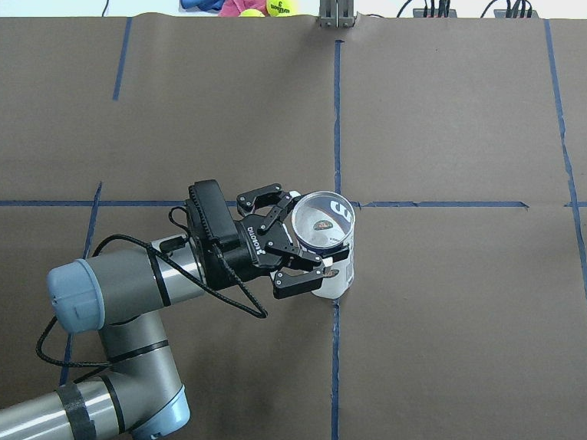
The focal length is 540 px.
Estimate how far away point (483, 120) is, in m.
0.962
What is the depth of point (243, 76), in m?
0.986
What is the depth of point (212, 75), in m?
0.987
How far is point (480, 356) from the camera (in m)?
0.813
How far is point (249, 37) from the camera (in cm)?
102.4
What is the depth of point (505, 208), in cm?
89.7
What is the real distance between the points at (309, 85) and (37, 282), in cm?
56.7
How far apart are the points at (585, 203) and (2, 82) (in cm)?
105.6
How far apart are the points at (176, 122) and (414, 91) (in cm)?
43.1
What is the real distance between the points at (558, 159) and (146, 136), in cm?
71.9
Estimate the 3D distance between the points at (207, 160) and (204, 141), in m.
0.038
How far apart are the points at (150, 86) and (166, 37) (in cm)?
11.7
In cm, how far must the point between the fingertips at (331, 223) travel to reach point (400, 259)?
21.5
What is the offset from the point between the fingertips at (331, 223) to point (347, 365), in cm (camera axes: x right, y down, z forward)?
1.9, 20.1, 11.8
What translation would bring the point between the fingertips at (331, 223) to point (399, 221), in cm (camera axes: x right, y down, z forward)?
10.5, -2.0, 21.0
